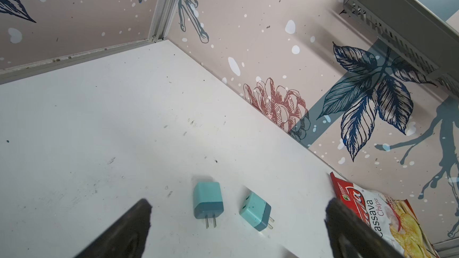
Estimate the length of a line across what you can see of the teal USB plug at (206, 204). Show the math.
Real size ≈ 4.6 cm
Edge pixels: (193, 205), (223, 204)
Apparent size = √((223 − 193)² + (205 − 204)²) = 30 px
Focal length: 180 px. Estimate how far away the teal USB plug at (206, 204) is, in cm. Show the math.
Distance = focal length × real size / apparent size = 180 × 4.6 / 30 = 27.6 cm
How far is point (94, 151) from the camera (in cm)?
26.5
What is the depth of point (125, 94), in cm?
35.9
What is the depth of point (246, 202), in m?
0.33
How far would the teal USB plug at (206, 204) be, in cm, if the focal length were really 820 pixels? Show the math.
Distance = focal length × real size / apparent size = 820 × 4.6 / 30 = 125.7 cm
